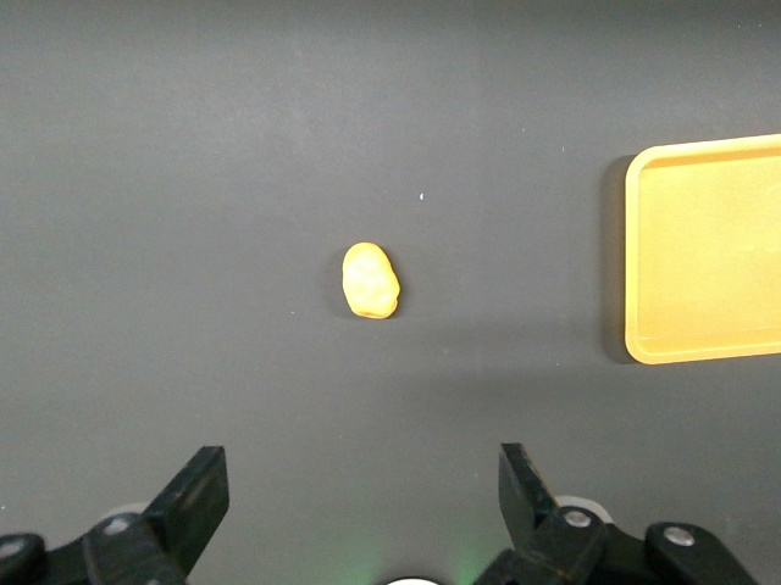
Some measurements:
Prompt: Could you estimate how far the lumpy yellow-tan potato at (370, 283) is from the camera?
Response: 55.8 cm

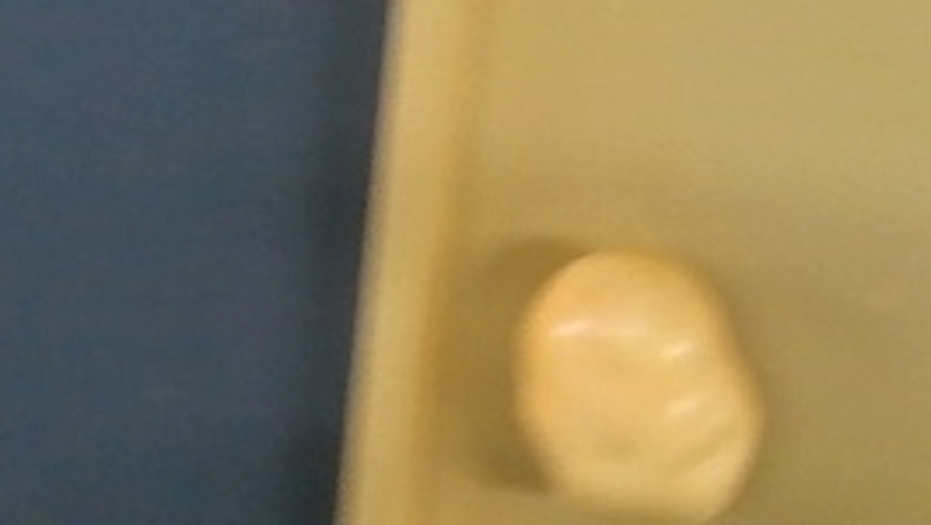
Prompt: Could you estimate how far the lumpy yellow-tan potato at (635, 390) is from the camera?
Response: 41.0 cm

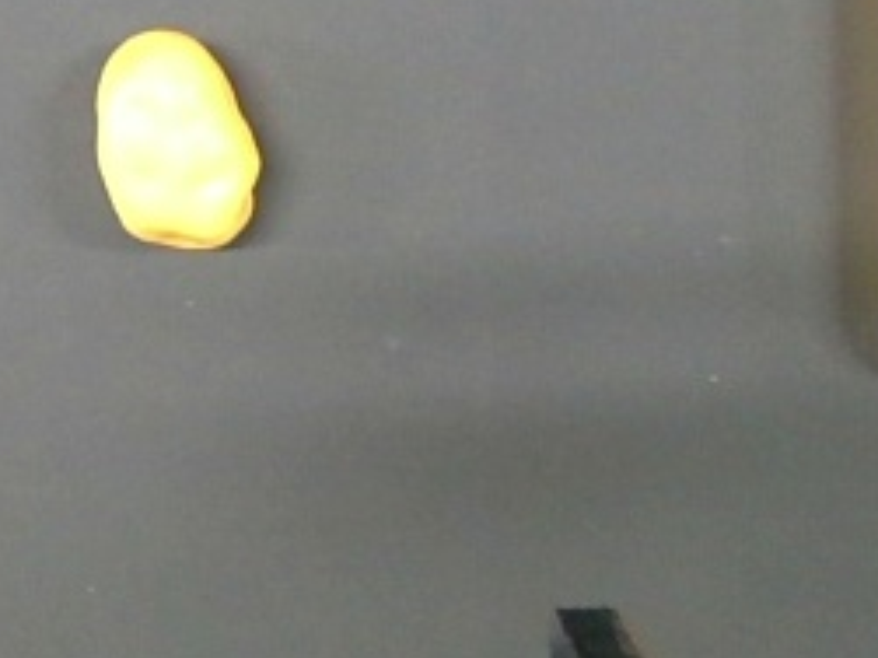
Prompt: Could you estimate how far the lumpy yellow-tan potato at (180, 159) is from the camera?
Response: 55.9 cm

